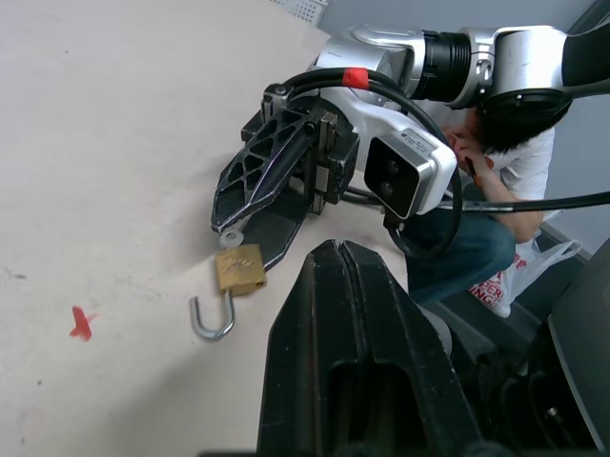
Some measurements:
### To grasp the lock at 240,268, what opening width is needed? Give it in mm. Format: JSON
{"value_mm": 25}

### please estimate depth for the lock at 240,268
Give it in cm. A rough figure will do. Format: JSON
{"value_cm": 20}

